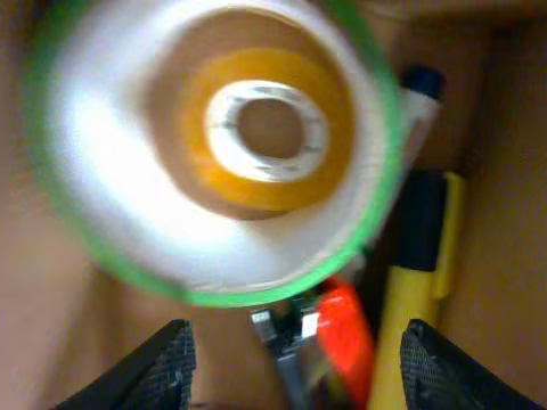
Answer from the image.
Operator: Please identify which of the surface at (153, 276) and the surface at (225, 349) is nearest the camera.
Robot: the surface at (153, 276)
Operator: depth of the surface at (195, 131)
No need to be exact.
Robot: 126 millimetres
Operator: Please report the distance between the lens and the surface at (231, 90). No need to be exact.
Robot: 120 millimetres
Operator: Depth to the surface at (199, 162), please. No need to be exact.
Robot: 130 millimetres
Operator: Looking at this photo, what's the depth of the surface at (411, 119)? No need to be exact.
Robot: 124 millimetres
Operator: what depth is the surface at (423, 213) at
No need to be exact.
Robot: 120 millimetres
